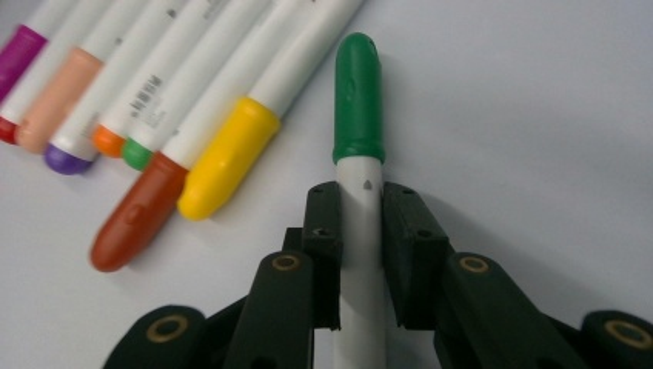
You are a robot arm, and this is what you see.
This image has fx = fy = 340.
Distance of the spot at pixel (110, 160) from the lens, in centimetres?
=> 14.2 centimetres
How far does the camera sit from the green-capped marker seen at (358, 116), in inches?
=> 3.7 inches
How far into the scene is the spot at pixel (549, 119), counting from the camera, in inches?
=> 4.5 inches
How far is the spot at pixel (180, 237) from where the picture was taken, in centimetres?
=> 12.9 centimetres
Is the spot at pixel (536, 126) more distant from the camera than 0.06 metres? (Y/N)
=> Y
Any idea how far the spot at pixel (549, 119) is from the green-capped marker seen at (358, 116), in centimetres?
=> 7.2 centimetres
